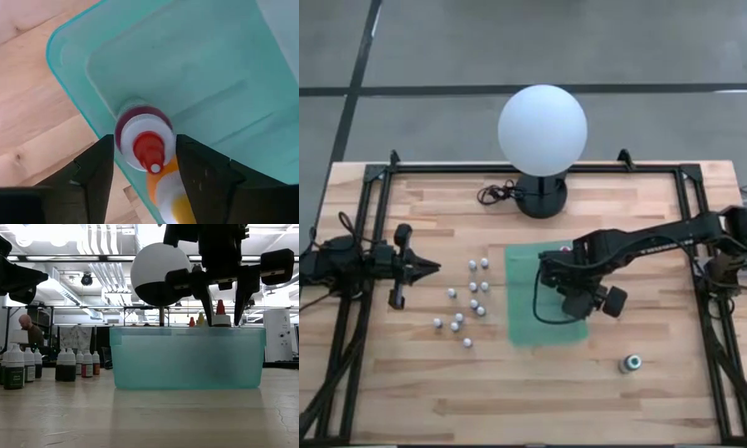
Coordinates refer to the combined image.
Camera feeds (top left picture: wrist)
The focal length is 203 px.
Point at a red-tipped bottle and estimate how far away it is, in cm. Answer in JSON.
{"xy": [143, 140], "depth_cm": 9.4}
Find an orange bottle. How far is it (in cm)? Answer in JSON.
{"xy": [171, 193], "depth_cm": 10.4}
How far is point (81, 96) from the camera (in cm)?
19.2
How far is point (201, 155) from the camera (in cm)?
8.1
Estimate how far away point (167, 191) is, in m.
0.106
